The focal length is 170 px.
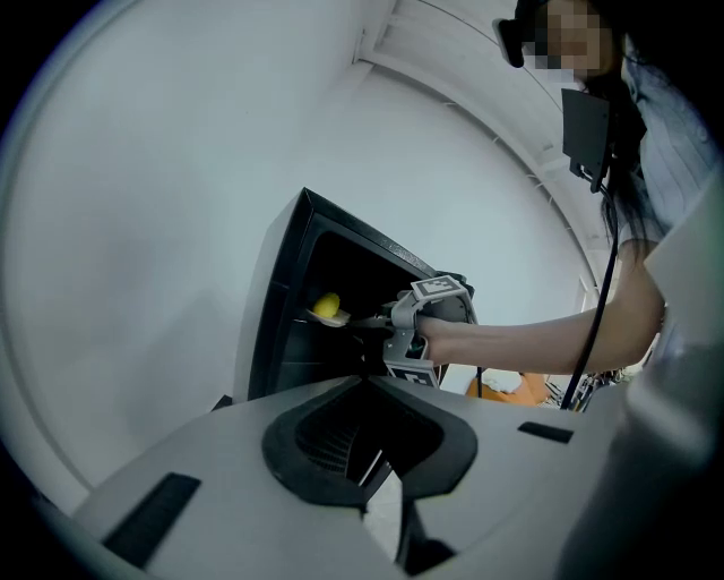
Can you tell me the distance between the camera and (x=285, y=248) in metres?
0.165

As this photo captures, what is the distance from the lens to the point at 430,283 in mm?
242

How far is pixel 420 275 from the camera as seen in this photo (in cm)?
31.4

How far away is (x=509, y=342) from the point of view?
0.151 meters

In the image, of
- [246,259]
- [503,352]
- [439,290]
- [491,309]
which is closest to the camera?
[503,352]

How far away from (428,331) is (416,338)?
1.8 cm

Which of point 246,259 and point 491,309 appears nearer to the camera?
point 246,259

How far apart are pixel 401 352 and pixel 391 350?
1.2 centimetres

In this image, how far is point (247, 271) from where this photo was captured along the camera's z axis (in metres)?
0.672

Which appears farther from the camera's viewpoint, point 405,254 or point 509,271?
point 509,271

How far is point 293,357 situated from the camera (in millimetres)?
510

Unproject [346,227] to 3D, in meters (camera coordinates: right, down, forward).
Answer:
(-0.019, -0.075, 0.196)

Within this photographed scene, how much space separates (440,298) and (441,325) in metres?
0.034

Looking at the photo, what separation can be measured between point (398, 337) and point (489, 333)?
0.106 m

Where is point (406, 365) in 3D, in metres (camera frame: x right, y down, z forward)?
(0.043, 0.074, 0.157)

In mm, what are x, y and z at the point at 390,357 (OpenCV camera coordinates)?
(30, 73, 176)

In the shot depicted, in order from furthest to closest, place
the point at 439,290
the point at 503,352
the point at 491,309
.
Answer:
the point at 491,309 → the point at 439,290 → the point at 503,352

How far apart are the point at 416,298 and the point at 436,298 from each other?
24 mm

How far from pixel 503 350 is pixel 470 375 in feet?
4.990

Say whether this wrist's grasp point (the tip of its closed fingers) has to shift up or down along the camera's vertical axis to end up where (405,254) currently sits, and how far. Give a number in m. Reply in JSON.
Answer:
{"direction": "up", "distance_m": 0.111}

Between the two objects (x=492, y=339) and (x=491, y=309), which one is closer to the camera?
(x=492, y=339)

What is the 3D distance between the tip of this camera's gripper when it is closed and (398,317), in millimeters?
102

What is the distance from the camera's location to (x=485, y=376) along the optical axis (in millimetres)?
1126

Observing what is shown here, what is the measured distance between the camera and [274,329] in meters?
0.172

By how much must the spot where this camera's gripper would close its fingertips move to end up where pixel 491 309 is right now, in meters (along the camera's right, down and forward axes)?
(1.039, 0.108, 1.084)

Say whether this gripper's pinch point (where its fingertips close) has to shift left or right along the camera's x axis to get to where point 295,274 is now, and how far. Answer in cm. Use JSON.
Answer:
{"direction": "left", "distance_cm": 7.9}

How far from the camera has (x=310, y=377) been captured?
0.562 m
